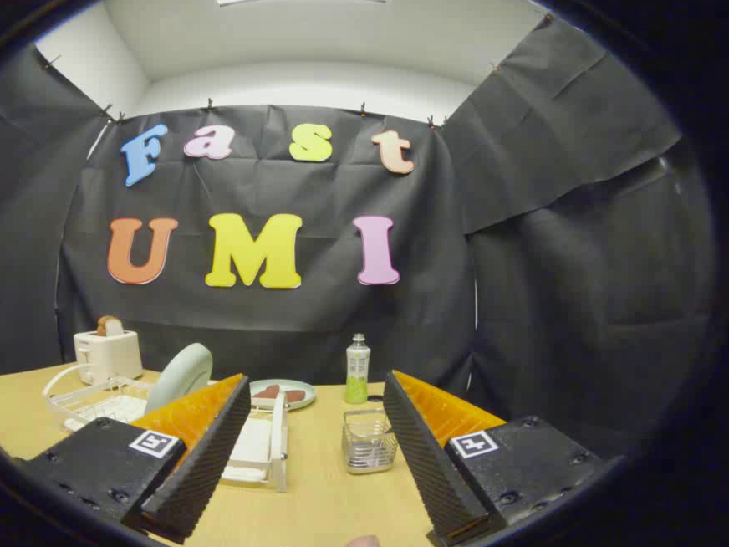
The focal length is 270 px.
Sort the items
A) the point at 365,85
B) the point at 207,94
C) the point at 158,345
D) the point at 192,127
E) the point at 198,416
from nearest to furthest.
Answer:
the point at 198,416
the point at 158,345
the point at 192,127
the point at 207,94
the point at 365,85

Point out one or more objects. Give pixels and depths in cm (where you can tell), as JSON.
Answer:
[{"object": "green bottle", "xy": [357, 371], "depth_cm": 66.0}, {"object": "white toaster", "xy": [108, 354], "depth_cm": 40.6}, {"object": "white dish rack", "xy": [99, 398]}, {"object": "wooden table", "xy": [313, 483]}, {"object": "small wire basket", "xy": [369, 441]}, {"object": "pale green plate", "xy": [182, 373], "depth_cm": 26.5}]

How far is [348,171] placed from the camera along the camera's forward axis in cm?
111.4

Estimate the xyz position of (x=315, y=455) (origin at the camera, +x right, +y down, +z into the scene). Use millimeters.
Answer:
(-67, 360, 355)

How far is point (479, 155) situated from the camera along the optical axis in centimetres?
104.4

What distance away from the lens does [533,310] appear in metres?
0.80

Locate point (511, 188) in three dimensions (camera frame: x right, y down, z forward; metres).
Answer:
(0.592, -0.371, 0.893)

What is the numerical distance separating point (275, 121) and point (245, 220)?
61.8cm

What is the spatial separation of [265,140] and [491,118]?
1.05 meters

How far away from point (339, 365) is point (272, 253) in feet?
1.77

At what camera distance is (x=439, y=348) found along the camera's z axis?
1.05 meters

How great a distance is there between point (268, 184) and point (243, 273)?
1.421 ft

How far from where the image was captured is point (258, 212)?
955mm

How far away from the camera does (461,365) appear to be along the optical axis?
1.06 metres

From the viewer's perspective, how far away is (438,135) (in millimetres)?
1267

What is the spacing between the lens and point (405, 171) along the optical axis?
46.65 inches

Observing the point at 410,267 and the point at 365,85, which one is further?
the point at 365,85

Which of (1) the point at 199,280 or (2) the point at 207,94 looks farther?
(2) the point at 207,94
